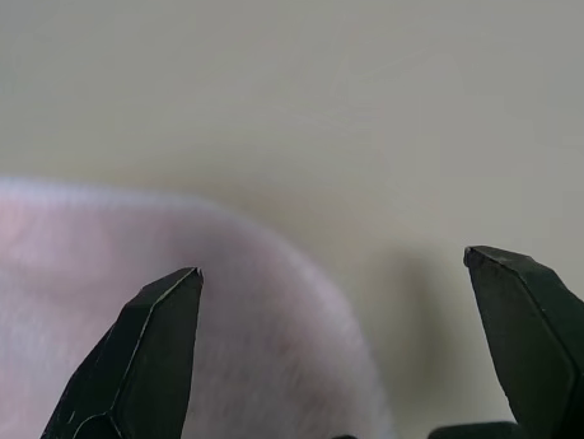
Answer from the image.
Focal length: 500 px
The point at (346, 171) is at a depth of 188 millimeters.
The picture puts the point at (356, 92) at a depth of 207 millimeters.
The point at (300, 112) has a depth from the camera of 205 millimeters.
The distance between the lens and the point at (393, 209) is 178 millimeters.
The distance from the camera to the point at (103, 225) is 189 millimeters.
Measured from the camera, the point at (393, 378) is 149 millimeters away.
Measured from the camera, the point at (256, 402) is 150 millimeters away.
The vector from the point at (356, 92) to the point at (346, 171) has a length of 39 millimeters.
